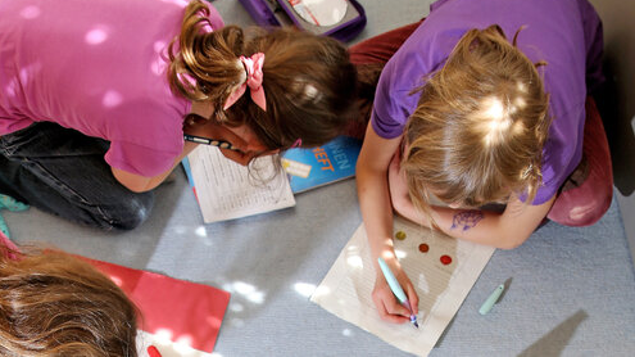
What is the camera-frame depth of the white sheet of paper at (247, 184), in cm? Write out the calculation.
Edge pixels: (189, 180), (289, 180)
Actual size across the line of sight: about 20.2 cm
Apparent size = 289 - 189 = 100 px
Focal length: about 660 px
Depth = focal length * actual size / apparent size = 660 * 20.2 / 100 = 133.3 cm
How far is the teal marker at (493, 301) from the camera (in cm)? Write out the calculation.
Edge pixels: (504, 284), (480, 314)
Actual size across the line of sight: about 6.7 cm
Apparent size = sqrt((504 - 480)^2 + (314 - 284)^2) = 38 px
Depth = focal length * actual size / apparent size = 660 * 6.7 / 38 = 116.4 cm
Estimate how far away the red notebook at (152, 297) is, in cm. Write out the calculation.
Edge pixels: (82, 257), (228, 303)
Actual size across the line of sight: about 28.1 cm
Apparent size = sqrt((228 - 82)^2 + (303 - 257)^2) = 153 px
Depth = focal length * actual size / apparent size = 660 * 28.1 / 153 = 121.2 cm
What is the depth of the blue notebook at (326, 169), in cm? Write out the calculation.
Edge pixels: (284, 165), (361, 141)
Actual size across the line of sight: about 16.3 cm
Apparent size = sqrt((361 - 284)^2 + (165 - 141)^2) = 81 px
Depth = focal length * actual size / apparent size = 660 * 16.3 / 81 = 132.8 cm
